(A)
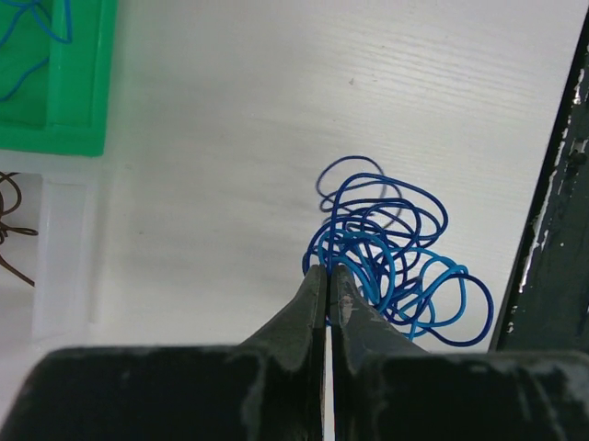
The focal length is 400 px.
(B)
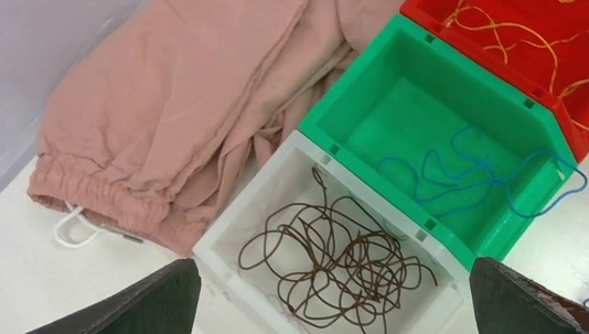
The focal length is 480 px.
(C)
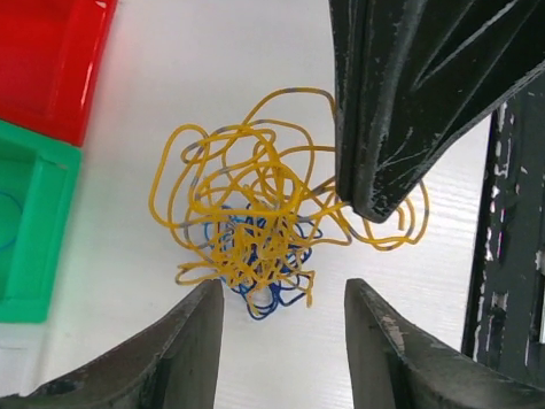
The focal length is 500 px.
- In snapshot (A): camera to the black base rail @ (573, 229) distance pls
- roughly 0.282 m
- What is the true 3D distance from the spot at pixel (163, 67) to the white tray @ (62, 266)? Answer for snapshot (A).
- roughly 0.133 m
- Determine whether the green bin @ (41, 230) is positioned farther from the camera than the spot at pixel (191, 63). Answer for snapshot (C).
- no
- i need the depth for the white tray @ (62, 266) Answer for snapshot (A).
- roughly 0.238 m
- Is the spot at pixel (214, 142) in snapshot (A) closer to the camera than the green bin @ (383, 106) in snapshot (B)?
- yes
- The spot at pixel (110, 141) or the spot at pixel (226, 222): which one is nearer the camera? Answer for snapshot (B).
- the spot at pixel (226, 222)
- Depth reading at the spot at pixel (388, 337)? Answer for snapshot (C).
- roughly 0.094 m
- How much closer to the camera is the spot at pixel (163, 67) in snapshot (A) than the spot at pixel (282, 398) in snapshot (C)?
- 0.089 m
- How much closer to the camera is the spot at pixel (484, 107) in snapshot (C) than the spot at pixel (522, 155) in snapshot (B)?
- 0.255 m
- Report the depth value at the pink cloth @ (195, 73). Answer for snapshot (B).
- roughly 0.425 m
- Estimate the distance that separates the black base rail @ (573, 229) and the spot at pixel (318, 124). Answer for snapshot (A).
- roughly 0.209 m
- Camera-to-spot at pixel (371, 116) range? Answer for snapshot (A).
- roughly 0.265 m
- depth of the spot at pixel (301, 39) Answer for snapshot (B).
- roughly 0.418 m
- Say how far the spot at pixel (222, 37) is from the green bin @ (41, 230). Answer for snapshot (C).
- roughly 0.195 m
